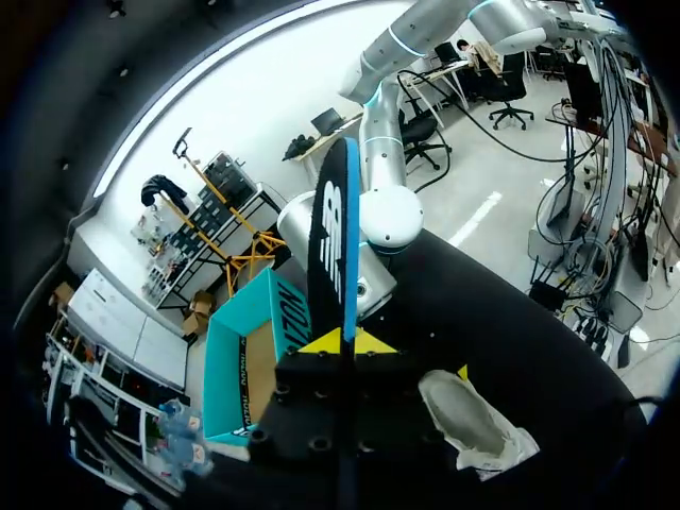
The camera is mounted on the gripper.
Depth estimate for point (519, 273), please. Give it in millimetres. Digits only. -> 931
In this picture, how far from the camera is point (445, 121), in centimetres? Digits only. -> 273.0
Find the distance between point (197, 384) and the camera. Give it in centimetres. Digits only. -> 186.3
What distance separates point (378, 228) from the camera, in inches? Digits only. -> 12.8
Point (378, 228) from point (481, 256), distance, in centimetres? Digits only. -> 120.6
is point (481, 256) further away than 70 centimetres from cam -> Yes
